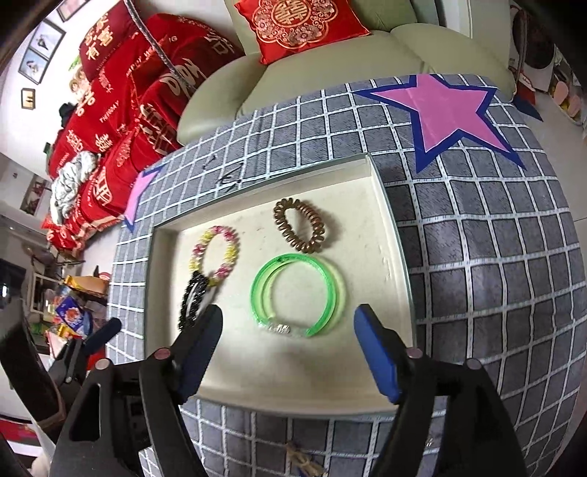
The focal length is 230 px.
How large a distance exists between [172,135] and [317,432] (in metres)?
0.982

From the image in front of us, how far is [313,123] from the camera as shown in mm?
260

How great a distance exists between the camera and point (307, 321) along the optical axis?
189 mm

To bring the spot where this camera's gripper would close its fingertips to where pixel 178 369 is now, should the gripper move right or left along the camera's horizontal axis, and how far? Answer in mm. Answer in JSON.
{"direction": "left", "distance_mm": 41}

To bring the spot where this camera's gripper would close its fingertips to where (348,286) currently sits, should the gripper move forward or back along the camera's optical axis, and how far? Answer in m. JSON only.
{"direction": "forward", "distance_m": 0.056}

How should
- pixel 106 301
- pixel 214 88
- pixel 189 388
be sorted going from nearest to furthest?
pixel 189 388
pixel 214 88
pixel 106 301

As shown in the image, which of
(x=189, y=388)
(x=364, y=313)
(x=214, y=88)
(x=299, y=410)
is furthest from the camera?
(x=214, y=88)

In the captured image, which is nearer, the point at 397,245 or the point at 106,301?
the point at 397,245

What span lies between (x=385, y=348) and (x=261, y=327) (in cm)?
14.7

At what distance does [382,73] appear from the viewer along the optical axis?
1.174 feet

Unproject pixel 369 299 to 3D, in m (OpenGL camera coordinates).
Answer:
(0.067, -0.041, -0.175)

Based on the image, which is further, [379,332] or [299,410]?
[299,410]

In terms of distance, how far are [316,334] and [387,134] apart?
0.224 meters

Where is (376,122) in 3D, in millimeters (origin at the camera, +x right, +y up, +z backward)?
(106, 153, -224)

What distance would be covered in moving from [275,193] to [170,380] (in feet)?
0.663

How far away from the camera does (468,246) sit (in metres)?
0.149

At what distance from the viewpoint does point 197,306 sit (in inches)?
9.04

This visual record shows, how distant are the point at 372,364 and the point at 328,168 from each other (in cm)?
16.9

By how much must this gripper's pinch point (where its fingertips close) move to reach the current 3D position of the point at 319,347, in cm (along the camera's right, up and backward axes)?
(2.6, -4.6, -4.9)

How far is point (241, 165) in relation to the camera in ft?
0.946

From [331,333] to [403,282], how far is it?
7.3 centimetres

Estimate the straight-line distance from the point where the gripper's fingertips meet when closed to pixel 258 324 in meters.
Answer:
0.090

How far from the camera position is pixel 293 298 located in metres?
0.200

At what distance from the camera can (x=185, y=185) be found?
33.3 cm

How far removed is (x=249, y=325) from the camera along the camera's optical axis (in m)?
0.210

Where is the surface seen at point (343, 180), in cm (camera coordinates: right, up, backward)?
(5.6, 7.0, -21.3)

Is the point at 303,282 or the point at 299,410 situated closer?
the point at 299,410
